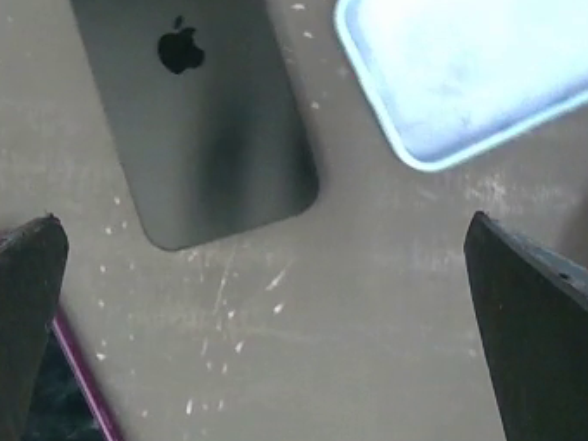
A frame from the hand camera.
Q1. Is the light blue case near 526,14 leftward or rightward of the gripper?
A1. Right.

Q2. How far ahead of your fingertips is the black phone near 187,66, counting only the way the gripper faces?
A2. Approx. 10.9 centimeters.

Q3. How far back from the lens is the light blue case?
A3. Approx. 25.6 centimeters.

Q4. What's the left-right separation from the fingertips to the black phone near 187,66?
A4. 3.2 centimeters left.

